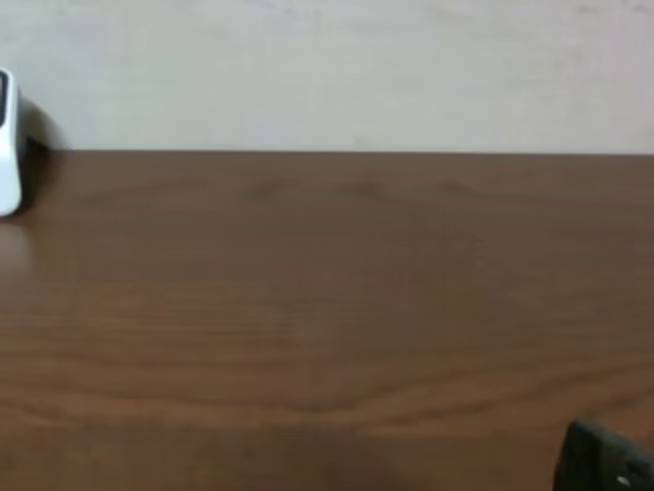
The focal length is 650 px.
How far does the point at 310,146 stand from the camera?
61.7cm

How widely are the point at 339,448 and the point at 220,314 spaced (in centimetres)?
12.1

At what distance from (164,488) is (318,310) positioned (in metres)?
0.16

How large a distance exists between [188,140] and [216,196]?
0.340 feet

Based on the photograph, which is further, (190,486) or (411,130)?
(411,130)

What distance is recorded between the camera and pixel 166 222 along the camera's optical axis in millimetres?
486

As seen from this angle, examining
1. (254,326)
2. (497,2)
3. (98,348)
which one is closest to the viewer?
(98,348)

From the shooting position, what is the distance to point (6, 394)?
1.048 ft

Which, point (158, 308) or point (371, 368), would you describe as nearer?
point (371, 368)

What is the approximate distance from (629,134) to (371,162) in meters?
0.24

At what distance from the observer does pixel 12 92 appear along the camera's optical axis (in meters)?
0.49

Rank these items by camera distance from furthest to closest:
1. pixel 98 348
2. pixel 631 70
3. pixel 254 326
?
1. pixel 631 70
2. pixel 254 326
3. pixel 98 348

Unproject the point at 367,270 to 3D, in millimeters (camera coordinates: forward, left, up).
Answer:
(448, -26, -17)

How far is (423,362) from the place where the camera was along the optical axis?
373 mm

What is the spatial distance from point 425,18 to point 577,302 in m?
0.27

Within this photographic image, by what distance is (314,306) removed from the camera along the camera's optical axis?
1.342 ft

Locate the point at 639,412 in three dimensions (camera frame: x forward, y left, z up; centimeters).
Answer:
(35.5, -15.5, -8.4)

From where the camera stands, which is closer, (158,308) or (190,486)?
(190,486)

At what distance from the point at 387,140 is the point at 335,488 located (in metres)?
0.39

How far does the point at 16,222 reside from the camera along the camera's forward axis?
0.47 metres

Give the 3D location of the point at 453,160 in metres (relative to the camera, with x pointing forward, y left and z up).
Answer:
(0.620, -0.113, 0.078)

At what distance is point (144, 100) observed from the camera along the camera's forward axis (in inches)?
22.72

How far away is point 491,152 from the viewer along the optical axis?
639mm
